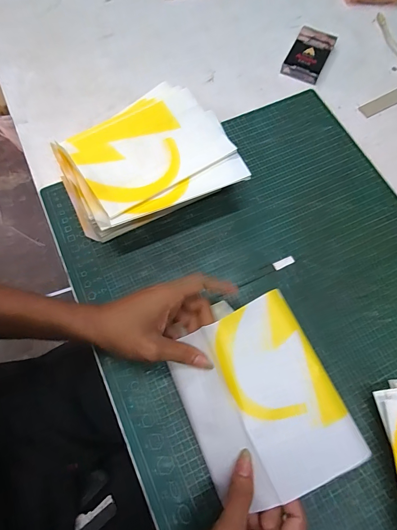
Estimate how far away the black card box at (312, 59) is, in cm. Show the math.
Edges: (320, 31), (296, 79)
Real size: about 8.7 cm
Size in pixels = sqrt((320 - 296)^2 + (79 - 31)^2) = 54 px
Focal length: about 320 px
Distance = focal length * real size / size in pixels = 320 * 8.7 / 54 = 51.6 cm
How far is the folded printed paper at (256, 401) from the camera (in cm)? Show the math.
Edges: (212, 305), (313, 490)
Real size: about 21.4 cm
Size in pixels = sqrt((313 - 212)^2 + (490 - 305)^2) = 211 px
Distance = focal length * real size / size in pixels = 320 * 21.4 / 211 = 32.5 cm
